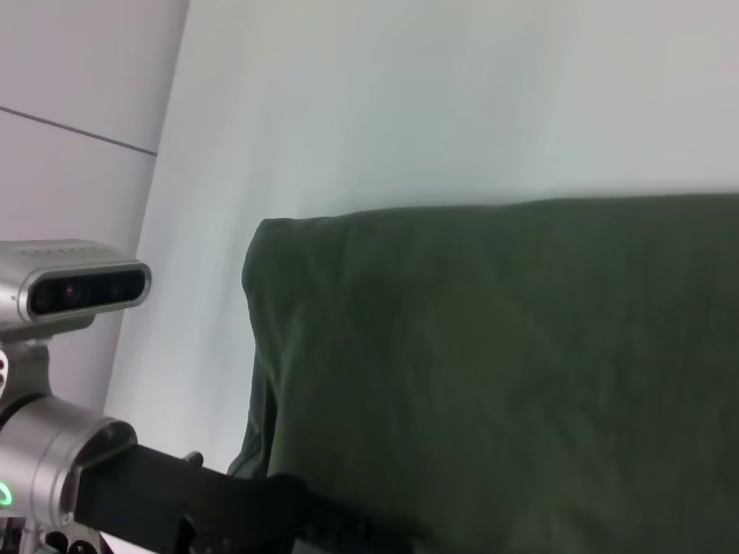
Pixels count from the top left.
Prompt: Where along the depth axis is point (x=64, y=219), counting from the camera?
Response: I'd say 788 mm.

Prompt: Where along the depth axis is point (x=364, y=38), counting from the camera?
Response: I'd say 457 mm.

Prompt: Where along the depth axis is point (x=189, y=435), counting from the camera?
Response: I'd say 587 mm.

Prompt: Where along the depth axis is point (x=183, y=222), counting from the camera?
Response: I'd say 705 mm.

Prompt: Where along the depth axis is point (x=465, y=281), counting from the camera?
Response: I'd say 336 mm.

